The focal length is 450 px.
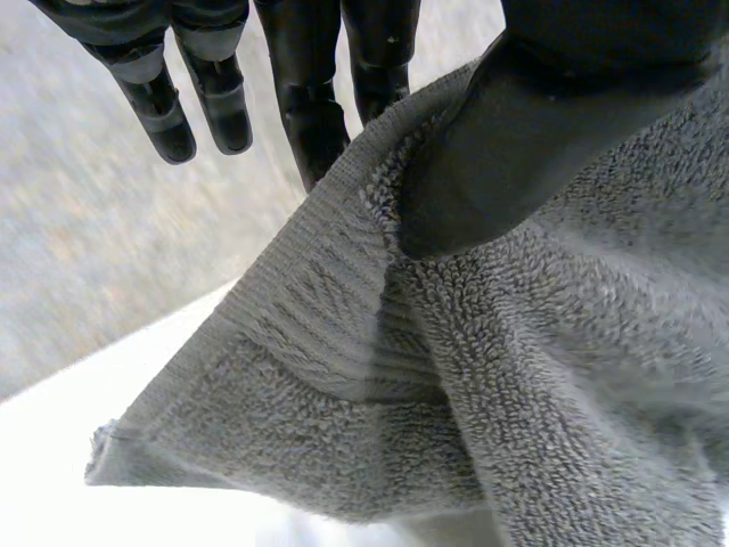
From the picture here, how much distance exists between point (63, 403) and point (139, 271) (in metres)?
0.21

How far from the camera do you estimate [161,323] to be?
2.132ft

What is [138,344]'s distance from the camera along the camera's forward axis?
1.954ft

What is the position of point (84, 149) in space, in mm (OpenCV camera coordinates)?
(-364, -165, 574)

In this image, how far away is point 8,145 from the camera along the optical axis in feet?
1.76

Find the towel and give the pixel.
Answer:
(478, 377)

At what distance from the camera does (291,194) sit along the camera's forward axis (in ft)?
2.38

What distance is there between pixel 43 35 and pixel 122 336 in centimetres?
39.2

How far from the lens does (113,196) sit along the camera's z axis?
1.970ft

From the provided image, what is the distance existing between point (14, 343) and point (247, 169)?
39.0 centimetres

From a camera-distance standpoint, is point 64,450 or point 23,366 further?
point 23,366

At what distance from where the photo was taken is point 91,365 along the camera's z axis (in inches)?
22.97

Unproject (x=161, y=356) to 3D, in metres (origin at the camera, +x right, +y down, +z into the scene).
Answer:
(-0.244, 0.094, 0.531)

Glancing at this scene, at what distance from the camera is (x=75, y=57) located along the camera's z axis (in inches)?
21.67

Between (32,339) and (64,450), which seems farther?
(32,339)

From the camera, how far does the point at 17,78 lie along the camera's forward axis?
1.730 feet
